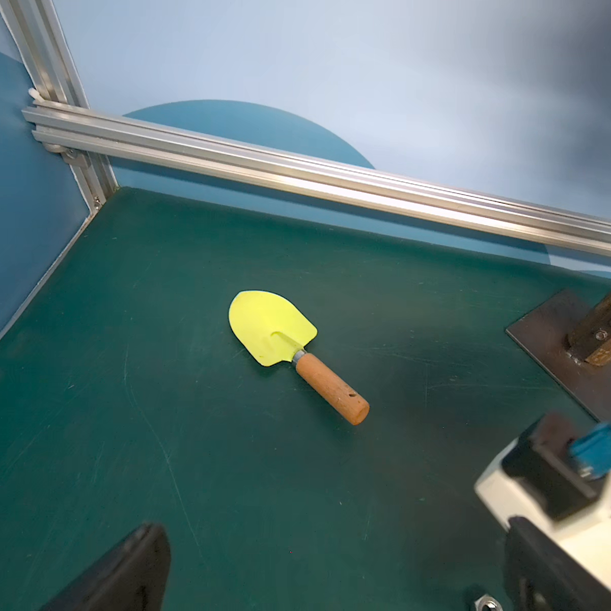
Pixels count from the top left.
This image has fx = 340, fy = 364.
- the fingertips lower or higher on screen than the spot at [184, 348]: lower
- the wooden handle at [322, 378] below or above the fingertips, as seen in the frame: above
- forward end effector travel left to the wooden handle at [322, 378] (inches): 7.6
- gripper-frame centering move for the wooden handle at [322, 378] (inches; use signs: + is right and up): [-0.4, -3.5]
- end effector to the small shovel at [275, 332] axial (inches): 9.8
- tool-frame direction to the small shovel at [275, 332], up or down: down
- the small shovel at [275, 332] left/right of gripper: left
